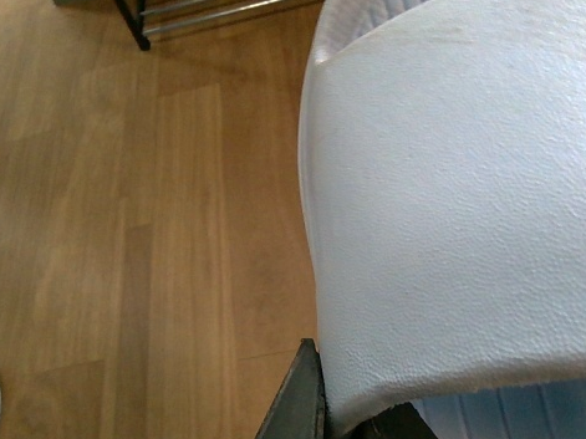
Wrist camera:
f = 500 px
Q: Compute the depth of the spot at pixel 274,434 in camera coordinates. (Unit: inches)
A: 2.6 inches
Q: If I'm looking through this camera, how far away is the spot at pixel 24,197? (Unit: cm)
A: 72.6 centimetres
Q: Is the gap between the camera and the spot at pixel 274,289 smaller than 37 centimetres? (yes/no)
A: No
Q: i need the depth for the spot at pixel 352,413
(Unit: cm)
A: 7.2 centimetres
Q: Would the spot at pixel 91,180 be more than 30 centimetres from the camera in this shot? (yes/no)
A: Yes
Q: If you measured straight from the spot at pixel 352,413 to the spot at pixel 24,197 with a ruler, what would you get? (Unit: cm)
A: 77.1 centimetres
